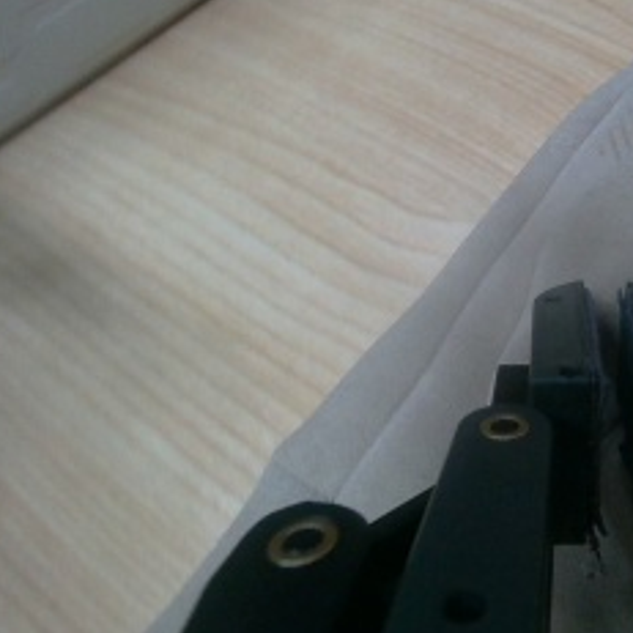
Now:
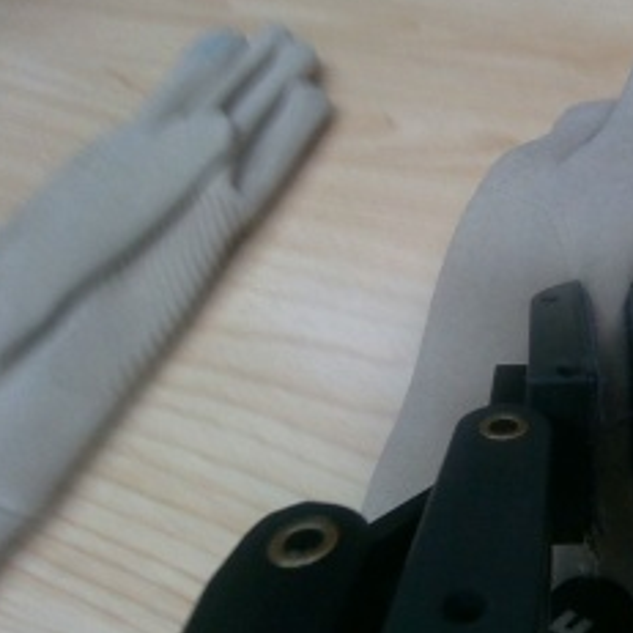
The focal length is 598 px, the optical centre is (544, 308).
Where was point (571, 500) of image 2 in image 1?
on the gripper
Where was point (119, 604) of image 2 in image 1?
out of view
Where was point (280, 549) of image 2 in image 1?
on the gripper
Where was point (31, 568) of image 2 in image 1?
out of view
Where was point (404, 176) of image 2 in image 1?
out of view
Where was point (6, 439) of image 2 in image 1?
hidden
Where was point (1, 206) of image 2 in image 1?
[453, 154]
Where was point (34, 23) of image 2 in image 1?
out of view
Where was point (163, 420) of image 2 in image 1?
out of view
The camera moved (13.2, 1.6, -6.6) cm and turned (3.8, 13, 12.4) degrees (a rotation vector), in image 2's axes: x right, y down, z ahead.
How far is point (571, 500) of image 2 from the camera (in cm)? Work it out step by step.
Same point in image 1: it moves with the camera, so can't triangulate
Estimated depth ≈ 7.8 cm
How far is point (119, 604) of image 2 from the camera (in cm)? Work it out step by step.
Same point in image 1: out of view, so can't triangulate
Estimated depth ≈ 14.1 cm
